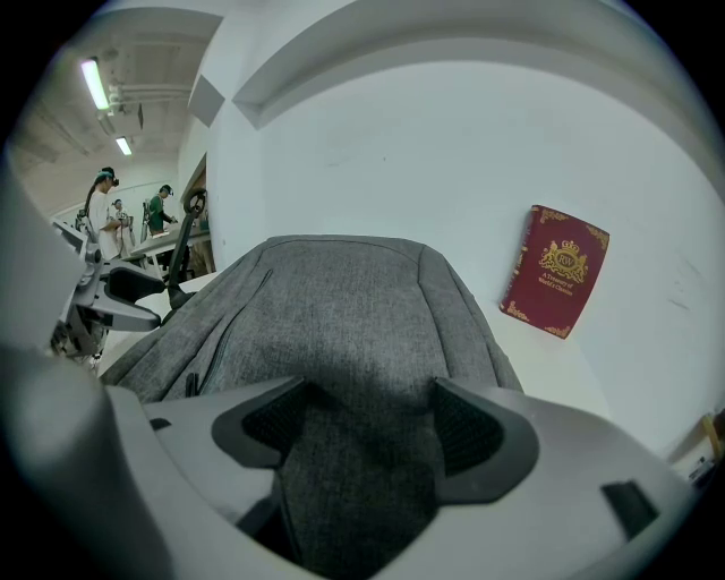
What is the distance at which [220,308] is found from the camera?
13.8cm

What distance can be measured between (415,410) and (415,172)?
1.414ft

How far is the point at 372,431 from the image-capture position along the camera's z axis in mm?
90

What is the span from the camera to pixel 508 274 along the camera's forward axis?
301 mm

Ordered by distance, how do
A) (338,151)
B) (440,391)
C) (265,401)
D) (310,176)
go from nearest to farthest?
1. (265,401)
2. (440,391)
3. (338,151)
4. (310,176)

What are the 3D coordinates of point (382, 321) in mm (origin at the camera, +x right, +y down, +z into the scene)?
(13, 20, 122)

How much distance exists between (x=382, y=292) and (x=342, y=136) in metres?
0.520

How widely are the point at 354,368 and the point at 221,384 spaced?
0.340ft

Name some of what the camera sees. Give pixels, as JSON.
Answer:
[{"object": "dark red booklet", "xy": [554, 273]}]

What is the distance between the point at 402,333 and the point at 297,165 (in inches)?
27.39

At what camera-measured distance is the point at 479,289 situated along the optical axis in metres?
0.348

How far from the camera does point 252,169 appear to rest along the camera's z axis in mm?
661

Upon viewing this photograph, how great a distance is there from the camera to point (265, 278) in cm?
15.8

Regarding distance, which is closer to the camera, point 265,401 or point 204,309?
point 265,401

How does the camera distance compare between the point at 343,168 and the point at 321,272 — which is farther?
the point at 343,168

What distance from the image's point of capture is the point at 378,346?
0.371ft

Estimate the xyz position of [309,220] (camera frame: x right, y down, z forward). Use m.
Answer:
(-0.195, -0.266, 0.579)

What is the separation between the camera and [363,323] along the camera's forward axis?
12.1cm
